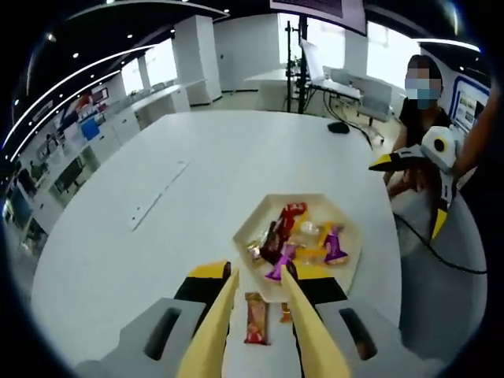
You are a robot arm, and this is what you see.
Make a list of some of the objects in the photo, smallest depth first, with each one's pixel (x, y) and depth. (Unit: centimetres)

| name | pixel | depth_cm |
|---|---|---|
| red candy bar | [257, 320] | 17.9 |
| orange wrapped candy | [286, 317] | 18.2 |
| purple wrapped candy | [335, 255] | 23.3 |
| purple wrapped candy | [288, 250] | 24.4 |
| red candy bar | [285, 223] | 27.3 |
| red candy bar | [294, 209] | 30.2 |
| hexagonal beige tray | [321, 209] | 31.1 |
| black computer mouse | [339, 127] | 57.1 |
| gray office chair | [376, 100] | 184.5 |
| gray office chair | [272, 96] | 200.8 |
| gray office chair | [342, 76] | 307.2 |
| gray office chair | [157, 87] | 310.3 |

